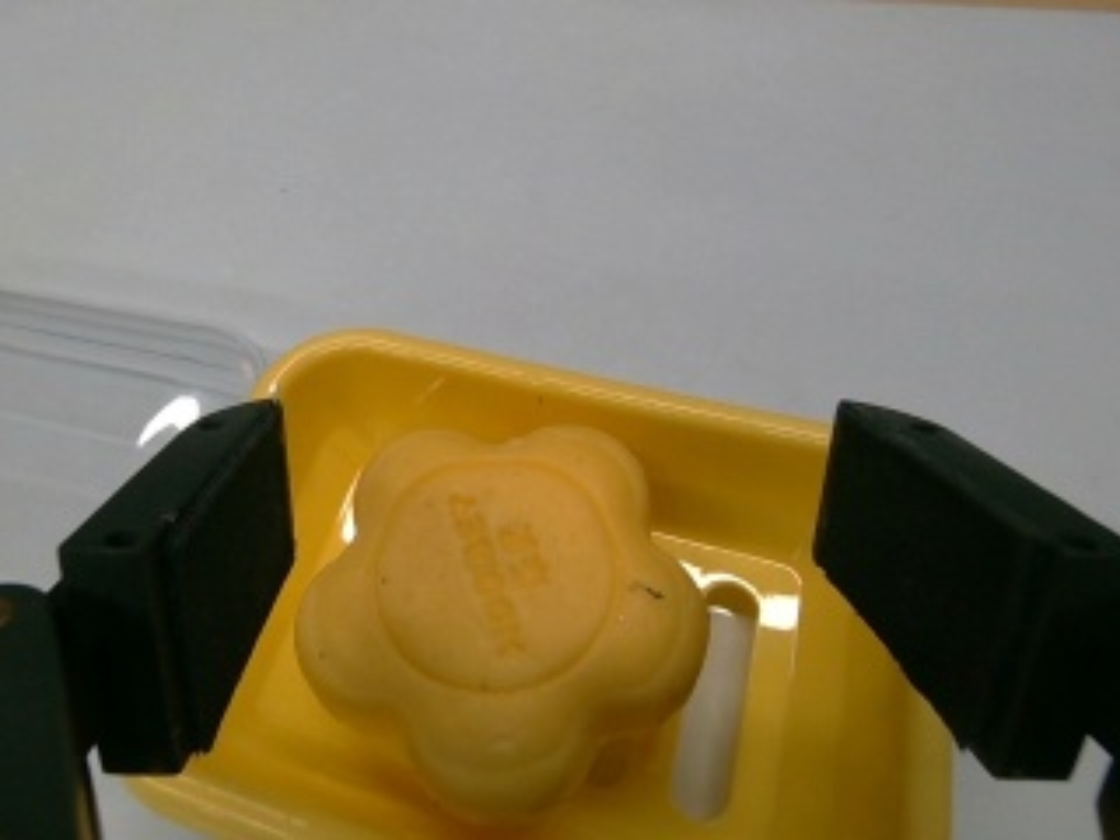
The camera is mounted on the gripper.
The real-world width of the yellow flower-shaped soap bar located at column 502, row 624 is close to 5.9 cm.
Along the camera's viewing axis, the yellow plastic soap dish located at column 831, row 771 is 12.7 cm out.
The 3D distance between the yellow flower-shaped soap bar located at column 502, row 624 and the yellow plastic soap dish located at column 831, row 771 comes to 6.5 cm.
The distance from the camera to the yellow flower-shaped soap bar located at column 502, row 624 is 11.1 cm.
